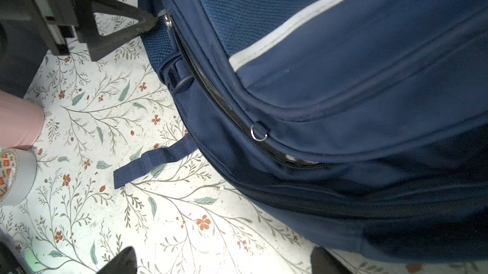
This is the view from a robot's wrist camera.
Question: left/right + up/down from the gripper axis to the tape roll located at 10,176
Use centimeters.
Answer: To center the tape roll located at 10,176 on the tool axis, the gripper moves 37 cm to the left and 10 cm down.

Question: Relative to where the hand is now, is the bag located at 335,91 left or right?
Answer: right

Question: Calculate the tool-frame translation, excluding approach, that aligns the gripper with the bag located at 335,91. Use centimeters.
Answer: The in-plane displacement from the gripper axis to the bag located at 335,91 amounts to 6 cm to the right and 7 cm up.

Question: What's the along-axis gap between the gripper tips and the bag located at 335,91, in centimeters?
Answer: 4 cm in the pointing direction.

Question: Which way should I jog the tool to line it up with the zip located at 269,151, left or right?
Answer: The answer is right.

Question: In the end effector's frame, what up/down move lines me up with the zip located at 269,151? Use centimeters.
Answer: The up/down move of the end effector in its own frame that lines it up with the zip located at 269,151 is 2 cm up.

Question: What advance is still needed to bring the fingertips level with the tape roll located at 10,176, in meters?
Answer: 0.21 m or so.

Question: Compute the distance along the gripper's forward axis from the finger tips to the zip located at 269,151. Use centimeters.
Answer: About 7 cm along the axis.

